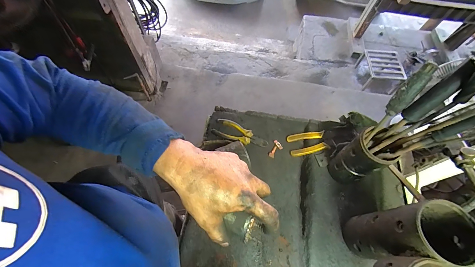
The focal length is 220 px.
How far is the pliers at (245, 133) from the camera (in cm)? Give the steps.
Opposite edges: (217, 122), (268, 142)
Actual size across the view ≈ 15.2 cm
Apparent size = √((268 - 217)² + (142 - 122)²) = 55 px
Distance = focal length · actual size / apparent size = 220 · 15.2 / 55 = 60.8 cm
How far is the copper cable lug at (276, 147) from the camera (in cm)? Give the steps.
Opposite edges: (280, 143), (268, 155)
Actual size across the view ≈ 4.8 cm
Apparent size = √((280 - 268)² + (155 - 143)²) = 17 px
Distance = focal length · actual size / apparent size = 220 · 4.8 / 17 = 62.1 cm
